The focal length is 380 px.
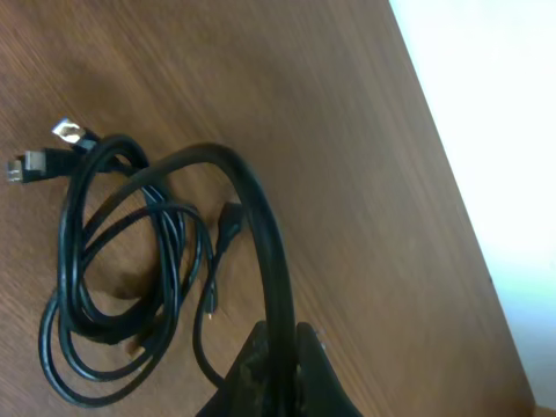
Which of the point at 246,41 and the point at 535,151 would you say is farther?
the point at 535,151

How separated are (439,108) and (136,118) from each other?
0.501 meters

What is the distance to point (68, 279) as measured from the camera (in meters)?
0.222

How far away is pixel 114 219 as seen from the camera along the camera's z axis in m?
0.272

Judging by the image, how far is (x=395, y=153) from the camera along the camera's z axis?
0.537m

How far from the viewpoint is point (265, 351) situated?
0.248 feet

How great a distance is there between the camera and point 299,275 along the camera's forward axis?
1.291ft

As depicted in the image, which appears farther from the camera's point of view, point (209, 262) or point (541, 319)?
point (541, 319)

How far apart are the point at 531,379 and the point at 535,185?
56.3cm

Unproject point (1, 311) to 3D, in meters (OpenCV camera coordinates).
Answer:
(-0.165, 0.061, 0.228)

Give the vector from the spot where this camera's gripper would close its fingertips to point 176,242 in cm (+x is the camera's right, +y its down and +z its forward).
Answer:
(-8.0, -0.8, 19.7)

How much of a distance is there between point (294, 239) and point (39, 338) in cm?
23.3

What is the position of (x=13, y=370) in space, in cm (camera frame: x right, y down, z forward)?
(-16.0, 9.8, 23.0)

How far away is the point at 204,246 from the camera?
1.037 feet

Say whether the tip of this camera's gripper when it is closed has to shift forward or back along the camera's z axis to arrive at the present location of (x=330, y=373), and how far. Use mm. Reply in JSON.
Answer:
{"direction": "back", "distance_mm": 27}

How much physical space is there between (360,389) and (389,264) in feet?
0.534

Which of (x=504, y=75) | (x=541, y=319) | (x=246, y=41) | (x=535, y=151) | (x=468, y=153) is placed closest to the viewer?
(x=246, y=41)

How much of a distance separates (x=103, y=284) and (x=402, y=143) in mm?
444

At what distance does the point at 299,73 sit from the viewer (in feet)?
1.353

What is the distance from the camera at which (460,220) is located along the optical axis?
2.197ft

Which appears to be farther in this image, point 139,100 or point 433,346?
point 433,346

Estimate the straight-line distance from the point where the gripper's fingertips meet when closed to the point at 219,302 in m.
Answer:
0.244

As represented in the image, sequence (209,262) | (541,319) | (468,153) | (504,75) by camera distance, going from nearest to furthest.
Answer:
(209,262)
(504,75)
(468,153)
(541,319)

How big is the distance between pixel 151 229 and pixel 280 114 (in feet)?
0.593

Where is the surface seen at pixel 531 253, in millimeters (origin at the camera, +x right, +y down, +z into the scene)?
(466, 82, 671)

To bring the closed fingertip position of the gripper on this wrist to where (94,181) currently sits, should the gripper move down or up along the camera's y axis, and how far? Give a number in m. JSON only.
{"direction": "up", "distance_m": 0.053}

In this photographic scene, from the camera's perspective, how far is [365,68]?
49.7cm
